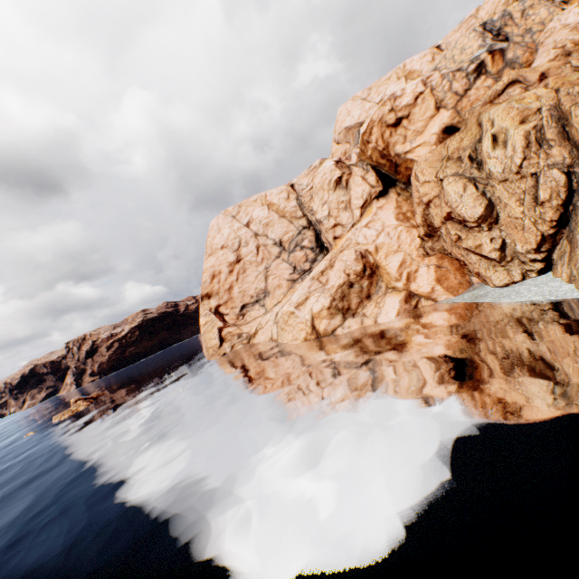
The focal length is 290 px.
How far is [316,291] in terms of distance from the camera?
37406mm

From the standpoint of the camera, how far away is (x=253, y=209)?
213ft

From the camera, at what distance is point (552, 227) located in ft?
67.2

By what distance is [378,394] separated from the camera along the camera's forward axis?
17.3 meters

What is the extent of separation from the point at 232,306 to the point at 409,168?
1549 inches

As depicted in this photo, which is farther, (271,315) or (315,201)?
(315,201)

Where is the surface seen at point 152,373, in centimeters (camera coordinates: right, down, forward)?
(-2873, 1754, 6069)

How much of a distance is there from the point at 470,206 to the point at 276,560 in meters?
25.4

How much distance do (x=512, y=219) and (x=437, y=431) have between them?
18.5 metres

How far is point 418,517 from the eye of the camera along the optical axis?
30.6 ft

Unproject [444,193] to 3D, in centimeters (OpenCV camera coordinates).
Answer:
(1337, -830, 2495)

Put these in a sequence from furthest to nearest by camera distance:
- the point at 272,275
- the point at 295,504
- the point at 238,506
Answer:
the point at 272,275, the point at 238,506, the point at 295,504

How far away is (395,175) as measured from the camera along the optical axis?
4241 cm

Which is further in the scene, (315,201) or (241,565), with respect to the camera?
(315,201)

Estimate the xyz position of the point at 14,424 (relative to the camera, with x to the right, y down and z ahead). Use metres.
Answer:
(-67.62, 33.20, 71.06)

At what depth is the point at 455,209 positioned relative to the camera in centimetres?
2409

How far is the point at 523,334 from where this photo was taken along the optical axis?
17281mm

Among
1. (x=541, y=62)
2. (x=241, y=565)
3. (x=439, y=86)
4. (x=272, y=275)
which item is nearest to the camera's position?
(x=241, y=565)

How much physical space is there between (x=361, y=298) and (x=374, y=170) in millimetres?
21319

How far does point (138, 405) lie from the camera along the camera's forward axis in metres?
38.5

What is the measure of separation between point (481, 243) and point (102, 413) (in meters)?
52.2

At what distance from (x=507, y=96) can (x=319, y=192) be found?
26.6 metres

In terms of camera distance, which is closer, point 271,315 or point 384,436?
point 384,436
